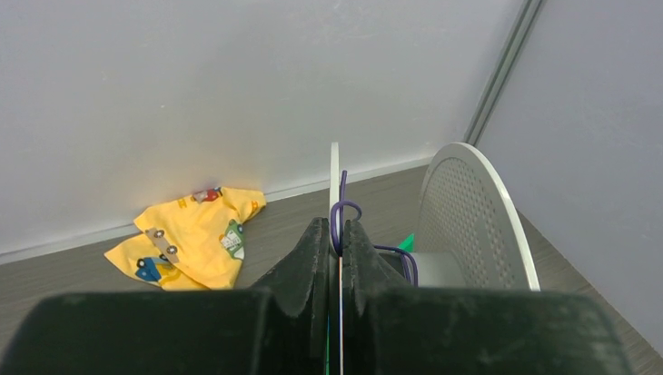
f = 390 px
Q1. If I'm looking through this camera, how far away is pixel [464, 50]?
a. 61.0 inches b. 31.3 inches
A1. b.

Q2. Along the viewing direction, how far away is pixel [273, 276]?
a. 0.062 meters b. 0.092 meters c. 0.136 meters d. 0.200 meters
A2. b.

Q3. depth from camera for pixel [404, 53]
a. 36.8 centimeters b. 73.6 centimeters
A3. b.

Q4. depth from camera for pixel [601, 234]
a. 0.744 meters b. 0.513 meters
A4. a.

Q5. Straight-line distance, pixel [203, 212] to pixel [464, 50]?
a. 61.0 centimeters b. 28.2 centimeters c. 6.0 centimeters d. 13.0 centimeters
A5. a.

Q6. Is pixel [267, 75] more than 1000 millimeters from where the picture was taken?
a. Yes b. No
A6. b.

